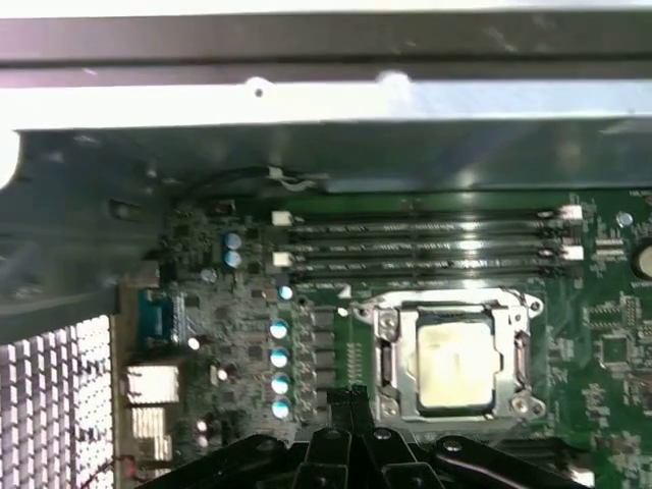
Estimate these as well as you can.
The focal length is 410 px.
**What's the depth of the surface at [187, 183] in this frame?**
16.5 cm.

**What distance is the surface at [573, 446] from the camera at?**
20.8 cm.

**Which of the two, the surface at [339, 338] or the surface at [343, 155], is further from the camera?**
The surface at [339, 338].

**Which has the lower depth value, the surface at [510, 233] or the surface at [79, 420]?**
The surface at [79, 420].

